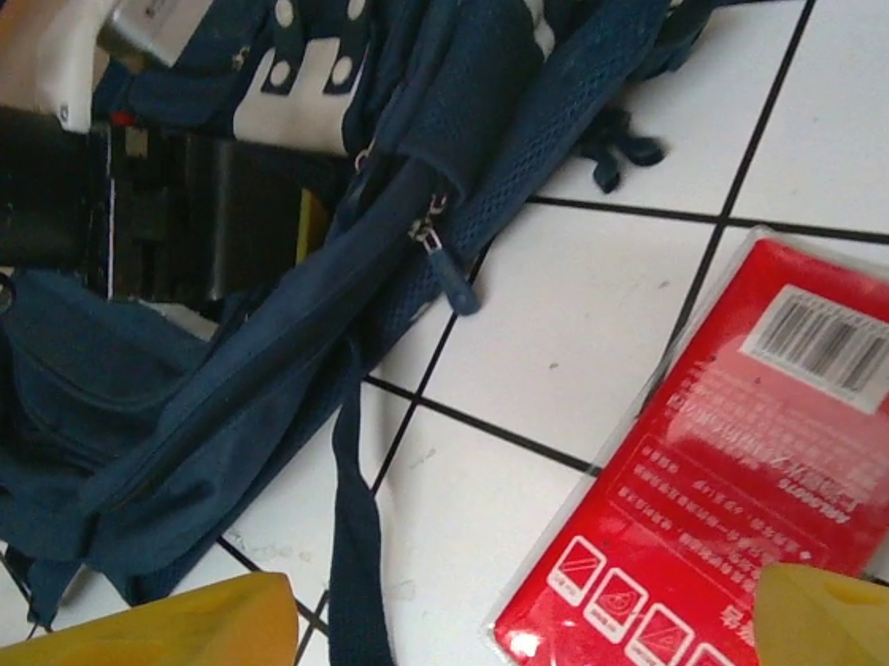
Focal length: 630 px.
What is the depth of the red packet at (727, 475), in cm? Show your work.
Physical span ≈ 7.7 cm
Endpoints: (637, 415), (865, 567)
Span in pixels = √((865 - 637)² + (567 - 415)²) = 274 px
Depth = focal length · physical span / span in pixels = 630 · 7.7 / 274 = 17.7 cm
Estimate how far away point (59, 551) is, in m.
0.32
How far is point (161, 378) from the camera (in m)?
0.30
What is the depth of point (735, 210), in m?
0.22
